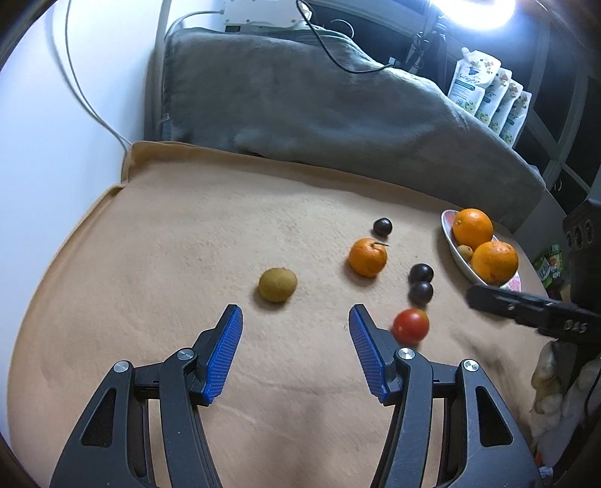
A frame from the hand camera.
How far from the camera would you say the spot at pixel <118, 213> is (cm)? Answer in JSON. Answer: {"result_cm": 19.5}
Checking: how far is the spot at pixel <319, 247> from my camera right now (cm)? Answer in JSON. Answer: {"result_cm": 22.8}
Tell me the distance from the camera to the spot at pixel <407, 190>. Use cm. Answer in JSON. Answer: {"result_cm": 33.3}
Compute the norm of the vector from the spot at pixel <280, 168> to the spot at pixel <118, 213>. Use cm. Answer in JSON. Answer: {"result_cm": 21.4}
Check which of the spot at pixel <249, 198> and the spot at pixel <414, 398> is farther from the camera. Answer in JSON. Answer: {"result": "spot at pixel <249, 198>"}
Give the depth of the spot at pixel <217, 430> relative to the camera. Use cm. Answer in JSON. Answer: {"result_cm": 9.9}
Find the depth of the spot at pixel <280, 168>. Use cm. Answer in JSON. Answer: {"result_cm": 30.2}
